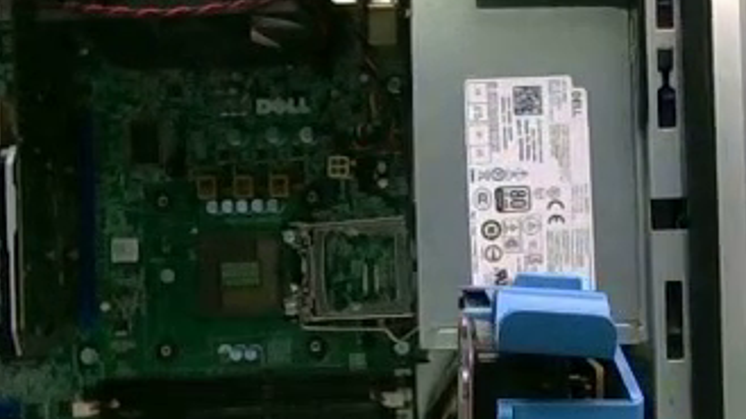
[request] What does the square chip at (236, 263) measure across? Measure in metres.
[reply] 0.040 metres
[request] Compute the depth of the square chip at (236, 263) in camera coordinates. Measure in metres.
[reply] 0.446 metres
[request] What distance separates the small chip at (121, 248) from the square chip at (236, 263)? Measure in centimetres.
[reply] 5.9 centimetres
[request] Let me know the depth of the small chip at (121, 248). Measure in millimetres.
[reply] 446 millimetres
